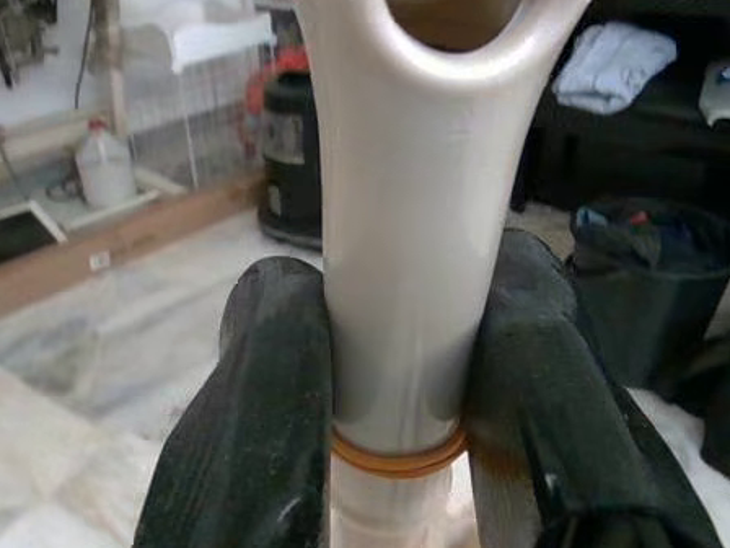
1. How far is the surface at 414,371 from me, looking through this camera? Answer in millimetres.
The depth is 83 mm.
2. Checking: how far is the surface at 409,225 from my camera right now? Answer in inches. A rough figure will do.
Approximately 3 in.
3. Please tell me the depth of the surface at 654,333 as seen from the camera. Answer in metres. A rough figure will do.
Depth: 1.13 m.
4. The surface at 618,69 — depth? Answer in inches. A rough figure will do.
It's about 48 in away.
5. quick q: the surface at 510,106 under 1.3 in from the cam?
No.
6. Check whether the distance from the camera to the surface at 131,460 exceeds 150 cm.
No.
